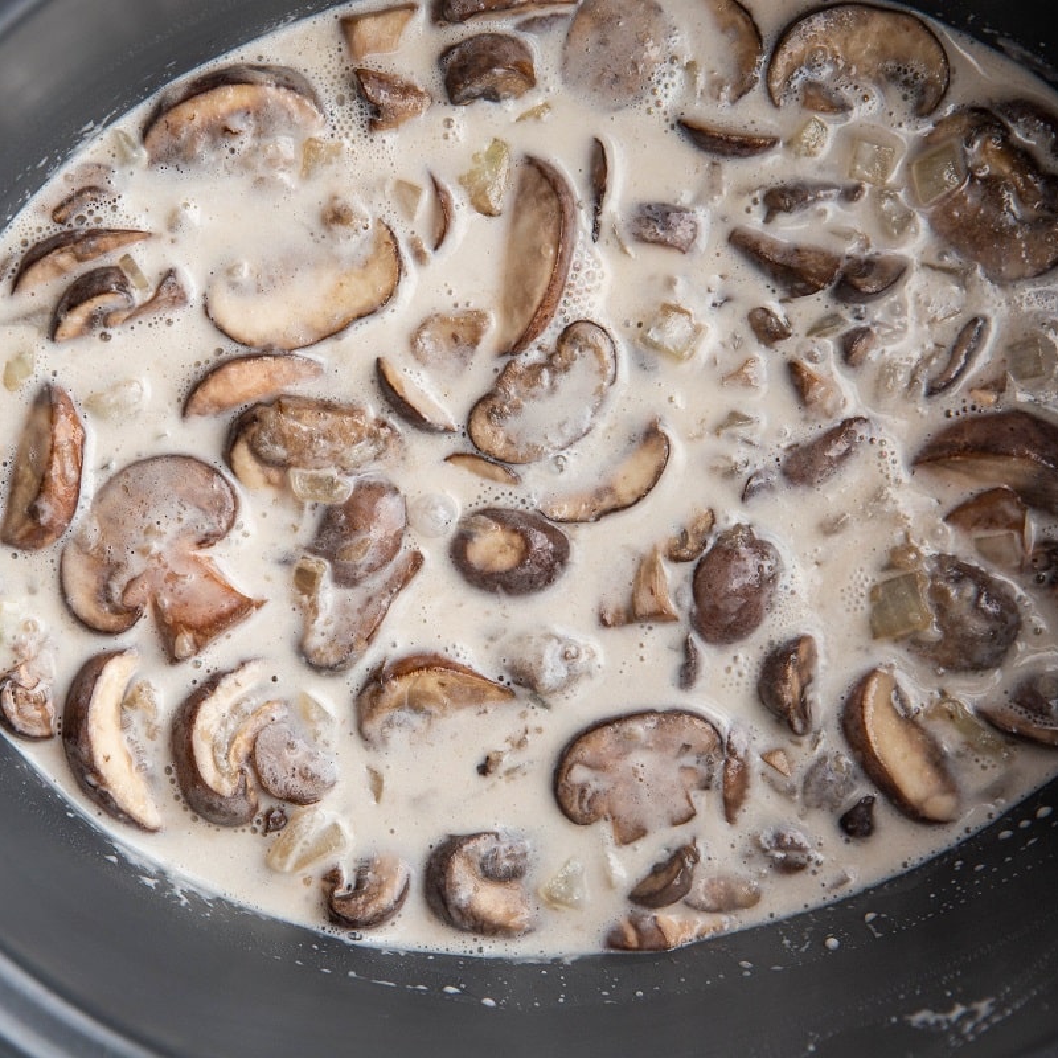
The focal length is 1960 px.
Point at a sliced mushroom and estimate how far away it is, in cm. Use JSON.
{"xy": [155, 554], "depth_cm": 40.8}
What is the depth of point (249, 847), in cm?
41.6
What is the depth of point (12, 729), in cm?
41.3
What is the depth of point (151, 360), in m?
0.410
